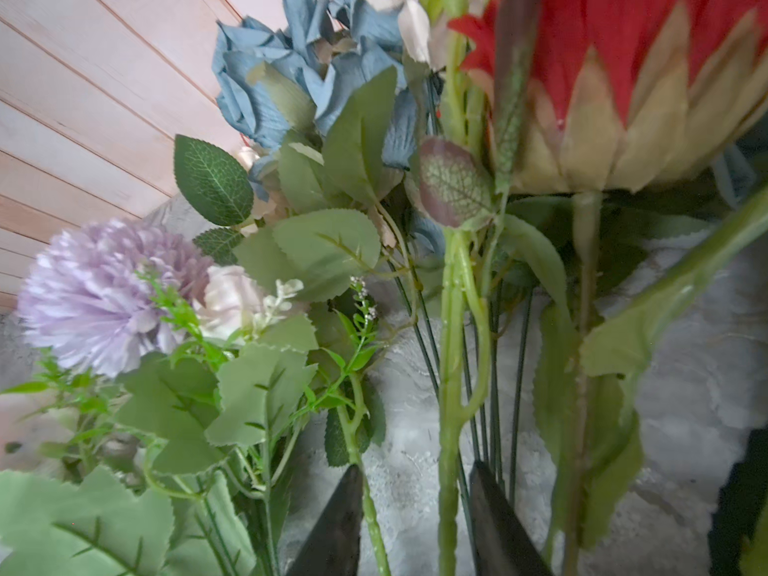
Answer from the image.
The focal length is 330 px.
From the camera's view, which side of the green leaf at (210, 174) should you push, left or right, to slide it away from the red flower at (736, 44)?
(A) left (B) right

B

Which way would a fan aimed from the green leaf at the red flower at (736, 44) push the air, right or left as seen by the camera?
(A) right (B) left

A

